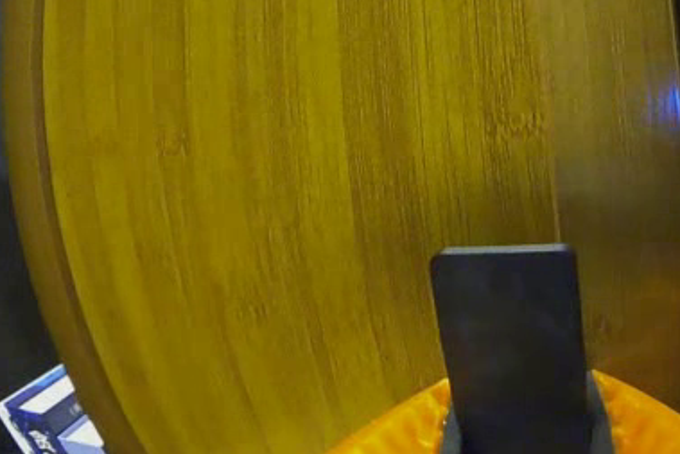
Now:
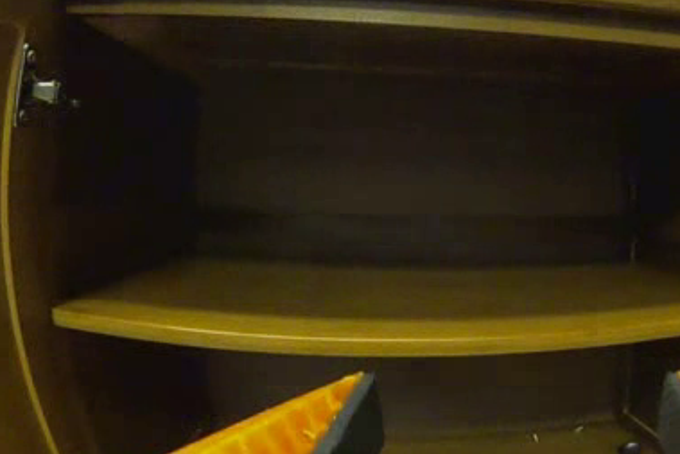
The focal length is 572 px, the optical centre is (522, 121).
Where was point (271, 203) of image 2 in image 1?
hidden
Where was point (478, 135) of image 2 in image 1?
hidden
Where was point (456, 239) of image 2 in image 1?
hidden
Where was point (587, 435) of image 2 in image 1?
out of view
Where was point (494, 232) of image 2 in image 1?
hidden
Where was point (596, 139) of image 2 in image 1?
out of view
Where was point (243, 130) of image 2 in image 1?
hidden
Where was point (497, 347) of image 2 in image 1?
out of view
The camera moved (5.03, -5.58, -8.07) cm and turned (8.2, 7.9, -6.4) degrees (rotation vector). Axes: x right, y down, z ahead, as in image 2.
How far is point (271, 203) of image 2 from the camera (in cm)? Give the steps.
In image 1: hidden, so can't triangulate
Estimated depth ≈ 57.4 cm
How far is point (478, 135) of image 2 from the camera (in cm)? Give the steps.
In image 1: hidden, so can't triangulate
Estimated depth ≈ 63.1 cm
